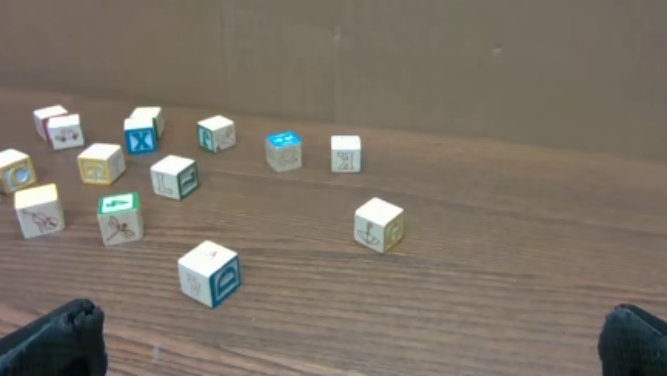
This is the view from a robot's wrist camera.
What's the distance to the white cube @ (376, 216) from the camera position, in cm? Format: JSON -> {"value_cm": 40.6}
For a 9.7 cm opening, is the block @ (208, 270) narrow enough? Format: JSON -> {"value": true}
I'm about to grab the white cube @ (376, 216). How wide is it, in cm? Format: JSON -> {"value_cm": 4.3}
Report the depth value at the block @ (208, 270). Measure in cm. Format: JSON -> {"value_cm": 34.1}
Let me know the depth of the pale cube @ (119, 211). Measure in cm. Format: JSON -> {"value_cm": 40.1}
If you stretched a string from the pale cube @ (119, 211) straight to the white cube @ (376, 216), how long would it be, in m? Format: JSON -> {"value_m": 0.207}
